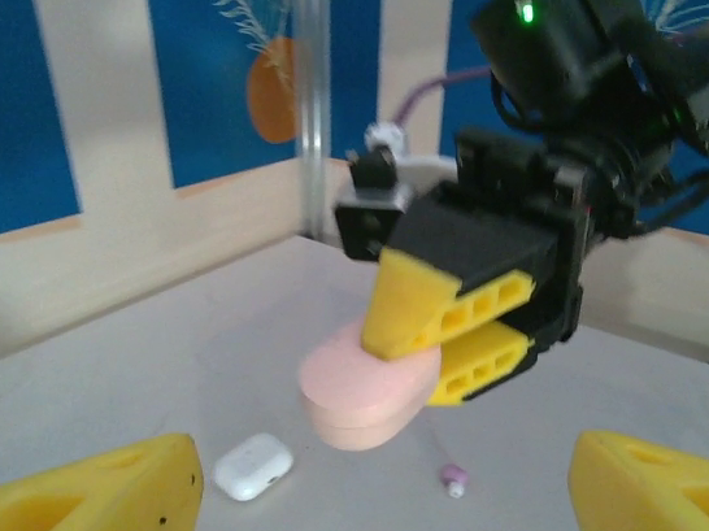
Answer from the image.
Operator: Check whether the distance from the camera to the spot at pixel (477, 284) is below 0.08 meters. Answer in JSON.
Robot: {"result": false}
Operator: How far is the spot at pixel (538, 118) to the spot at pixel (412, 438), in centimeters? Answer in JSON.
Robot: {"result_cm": 30.7}
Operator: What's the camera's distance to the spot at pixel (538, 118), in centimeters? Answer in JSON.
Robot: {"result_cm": 26.0}
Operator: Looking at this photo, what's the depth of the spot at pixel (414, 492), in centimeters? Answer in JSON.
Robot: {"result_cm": 40.1}
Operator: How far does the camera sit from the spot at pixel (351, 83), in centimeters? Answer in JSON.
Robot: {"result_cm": 82.6}
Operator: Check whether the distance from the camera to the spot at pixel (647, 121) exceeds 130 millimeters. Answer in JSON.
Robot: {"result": true}
